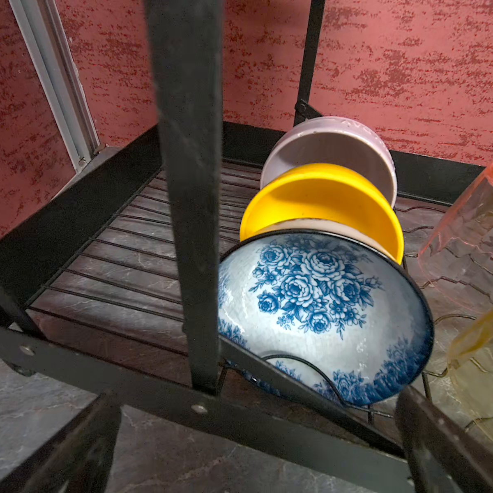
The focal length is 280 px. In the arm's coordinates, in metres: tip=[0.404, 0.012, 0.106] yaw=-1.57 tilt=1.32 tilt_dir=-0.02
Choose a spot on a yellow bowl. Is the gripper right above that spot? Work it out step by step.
Yellow bowl: at (319, 190)
Where the gripper would land: (244, 477)
Offset right in the picture ≈ 0.041 m
Offset up in the picture ≈ 0.118 m
Picture right, in the arm's axes = (cos(yaw), sin(yaw)) = (cos(-1.57), sin(-1.57)) = (0.001, -1.000)
Picture up, in the arm's axes = (-sin(yaw), cos(yaw)) = (1.000, 0.001)
Move = offset right × picture right + offset up × picture up = 0.041 × (0.001, -1.000) + 0.118 × (1.000, 0.001) = (0.118, -0.041) m
Target = tip + move = (0.404, 0.012) + (0.118, -0.041) = (0.522, -0.029) m
Length of the move = √(0.118² + (-0.041)²) = 0.125 m
Lined up (within 0.02 m)? 0.125 ≥ 0.02, so no
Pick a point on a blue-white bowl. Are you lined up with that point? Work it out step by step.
Blue-white bowl: at (316, 300)
Where the gripper would land: (244, 477)
Offset right in the picture ≈ 0.046 m
Offset up in the picture ≈ 0.084 m
Picture right, in the arm's axes = (cos(yaw), sin(yaw)) = (cos(-1.57), sin(-1.57)) = (0.001, -1.000)
Picture up, in the arm's axes = (-sin(yaw), cos(yaw)) = (1.000, 0.001)
Move = offset right × picture right + offset up × picture up = 0.046 × (0.001, -1.000) + 0.084 × (1.000, 0.001) = (0.084, -0.046) m
Target = tip + move = (0.404, 0.012) + (0.084, -0.046) = (0.488, -0.034) m
Length of the move = √(0.084² + (-0.046)²) = 0.096 m
Lined up (within 0.02 m)? 0.096 ≥ 0.02, so no
